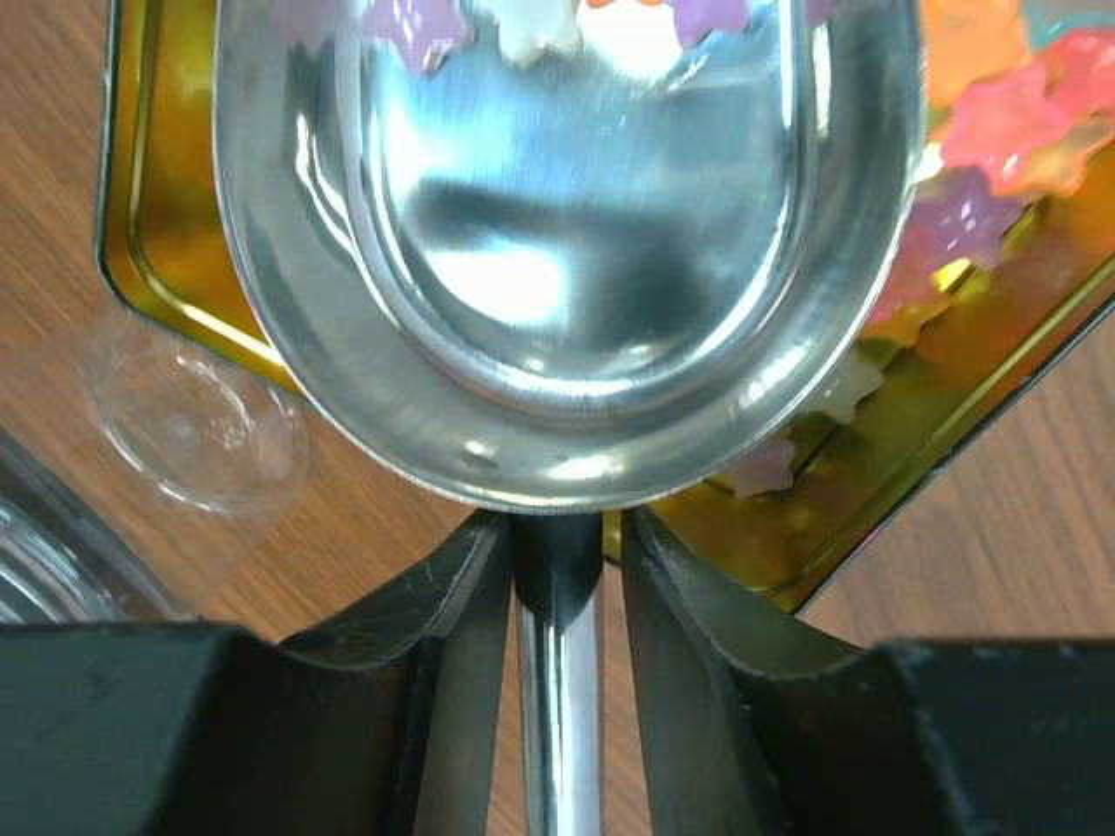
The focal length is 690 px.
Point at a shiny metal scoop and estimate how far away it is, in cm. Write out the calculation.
Position in the image: (563, 279)
Edge pixels: (234, 255), (892, 255)
Span in the image = 892 - 234 = 658 px
Physical span ≈ 11.2 cm
Distance = focal length × physical span / span in the image = 690 × 11.2 / 658 = 11.7 cm
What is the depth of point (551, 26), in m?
0.120
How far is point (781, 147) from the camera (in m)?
0.123
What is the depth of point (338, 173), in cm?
12.2
